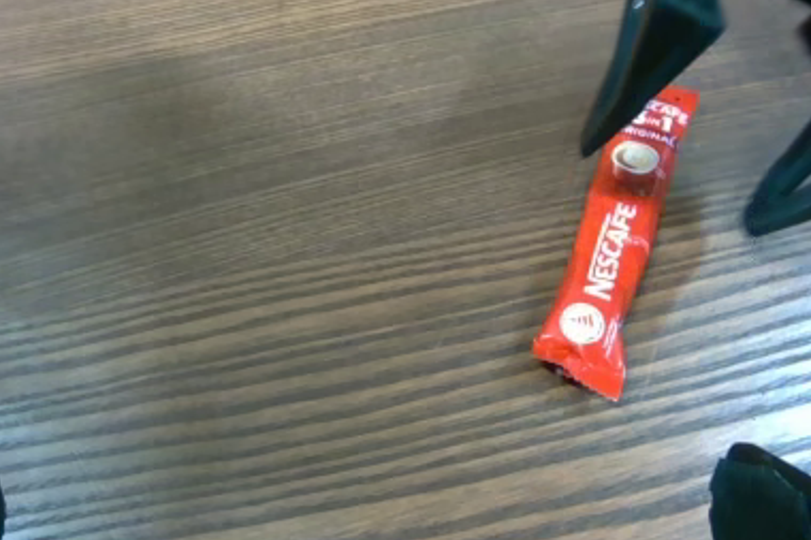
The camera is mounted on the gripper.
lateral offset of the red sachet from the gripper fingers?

7.7 centimetres right

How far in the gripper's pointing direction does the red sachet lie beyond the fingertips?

13.1 centimetres

